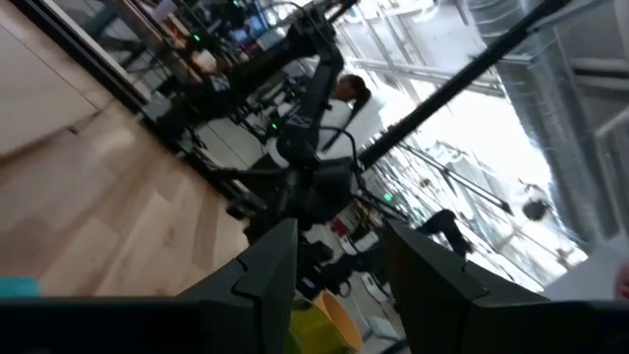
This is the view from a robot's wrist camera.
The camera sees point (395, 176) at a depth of 16.8 feet.
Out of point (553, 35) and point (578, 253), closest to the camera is point (553, 35).
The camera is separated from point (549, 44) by 8.0 feet.
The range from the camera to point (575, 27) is 7.9 feet.
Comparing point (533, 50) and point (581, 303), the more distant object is point (533, 50).
